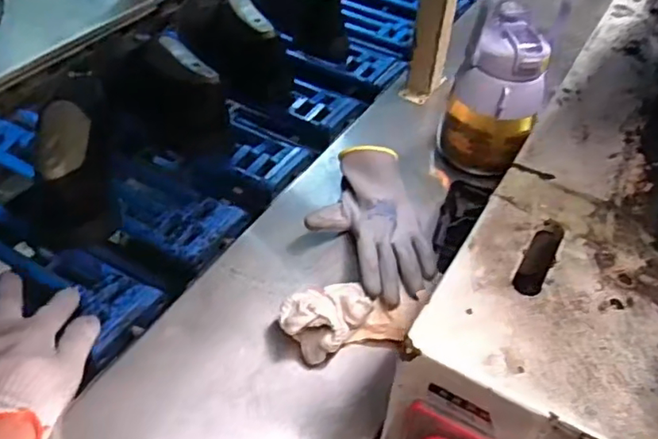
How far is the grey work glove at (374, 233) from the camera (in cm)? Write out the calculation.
Opposite edges: (338, 161), (437, 270)
Real size ≈ 15.6 cm
Size in pixels = sqrt((437 - 338)^2 + (270 - 161)^2) = 147 px
Focal length ≈ 570 px
Depth = focal length * real size / size in pixels = 570 * 15.6 / 147 = 60.5 cm
